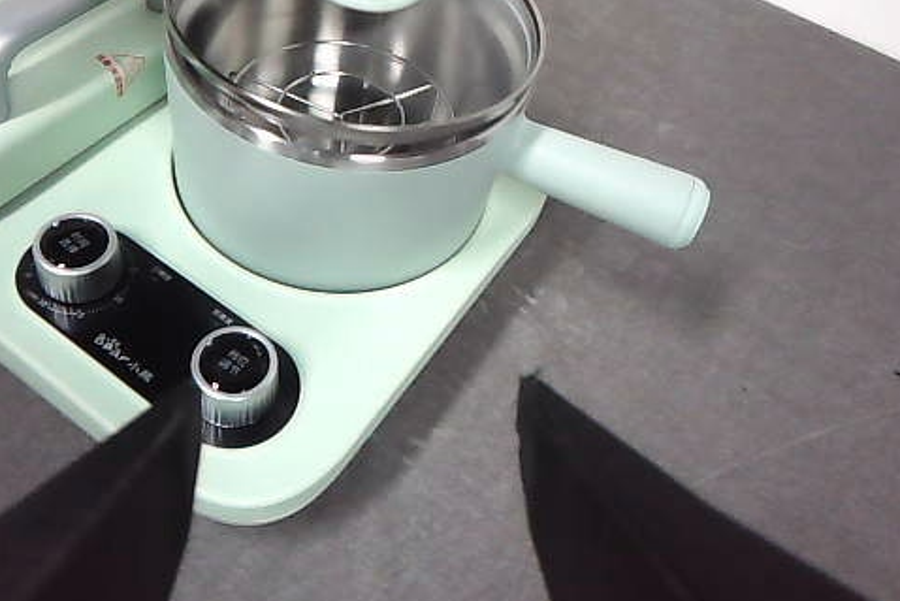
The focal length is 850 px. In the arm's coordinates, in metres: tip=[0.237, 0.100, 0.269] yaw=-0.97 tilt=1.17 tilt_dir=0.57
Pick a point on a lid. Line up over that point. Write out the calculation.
Lid: pixel (403, 76)
Going straight down, the gripper lands: below the picture
Offset right in the picture ≈ 0.033 m
Offset up in the picture ≈ 0.269 m
Picture right, in the arm's axes = (cos(yaw), sin(yaw)) = (cos(-0.97), sin(-0.97)) = (0.565, -0.825)
Picture up, in the arm's axes = (-sin(yaw), cos(yaw)) = (0.825, 0.565)
Move = offset right × picture right + offset up × picture up = 0.033 × (0.565, -0.825) + 0.269 × (0.825, 0.565) = (0.241, 0.125) m
Goal = tip + move = (0.237, 0.100) + (0.241, 0.125) = (0.478, 0.225) m
Distance to move = √(0.241² + 0.125²) = 0.271 m
Lined up before the move (within 0.02 m)? 0.271 ≥ 0.02, so no
